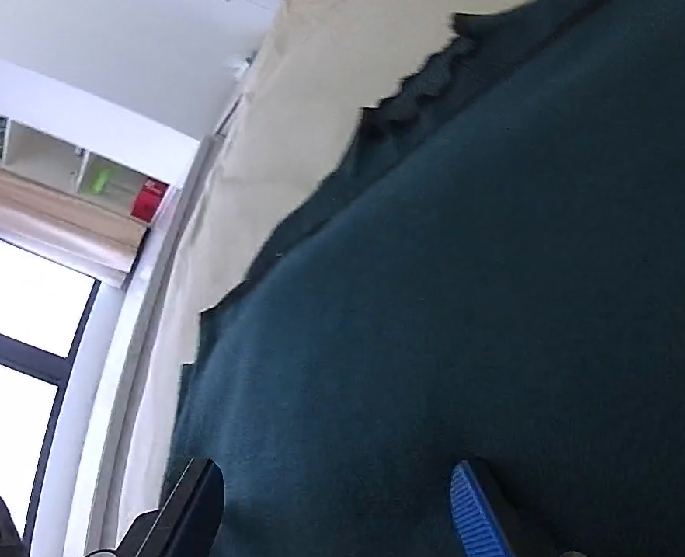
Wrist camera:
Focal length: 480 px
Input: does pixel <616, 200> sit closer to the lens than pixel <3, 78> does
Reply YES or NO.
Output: YES
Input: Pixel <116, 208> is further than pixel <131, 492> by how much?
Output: around 77.2 inches
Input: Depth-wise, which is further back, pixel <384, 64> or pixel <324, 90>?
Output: pixel <324, 90>
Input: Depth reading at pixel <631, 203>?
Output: around 5.0 inches
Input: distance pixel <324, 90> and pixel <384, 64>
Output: around 4.6 inches
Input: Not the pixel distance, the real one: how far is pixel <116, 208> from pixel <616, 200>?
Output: around 105.6 inches
